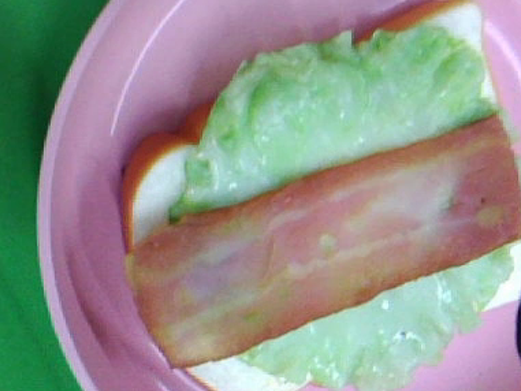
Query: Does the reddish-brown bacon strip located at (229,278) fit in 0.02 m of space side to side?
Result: No
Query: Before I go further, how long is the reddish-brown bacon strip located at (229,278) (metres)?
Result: 0.127
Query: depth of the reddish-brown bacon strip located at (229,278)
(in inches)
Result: 7.9
